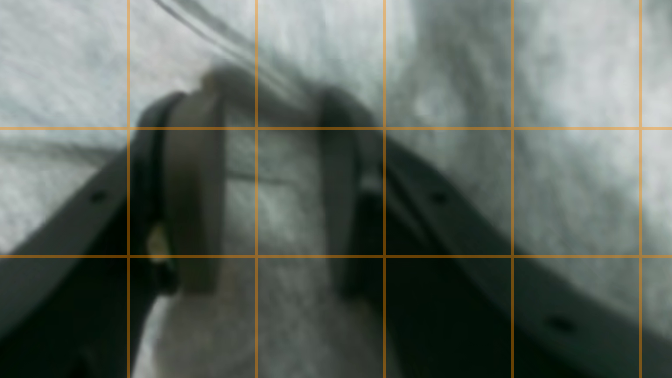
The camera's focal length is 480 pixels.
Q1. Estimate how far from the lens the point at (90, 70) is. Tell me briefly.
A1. Roughly 0.114m from the viewpoint.

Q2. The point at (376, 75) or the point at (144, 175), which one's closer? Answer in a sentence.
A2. It's the point at (144, 175).

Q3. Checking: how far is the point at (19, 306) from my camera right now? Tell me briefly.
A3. Somewhere near 0.056m.

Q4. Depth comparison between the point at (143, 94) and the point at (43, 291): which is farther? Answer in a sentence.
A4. The point at (143, 94) is further.

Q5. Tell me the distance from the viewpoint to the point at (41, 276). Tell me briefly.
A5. 0.061m.

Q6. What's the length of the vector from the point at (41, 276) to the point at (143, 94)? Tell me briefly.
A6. Close to 0.065m.

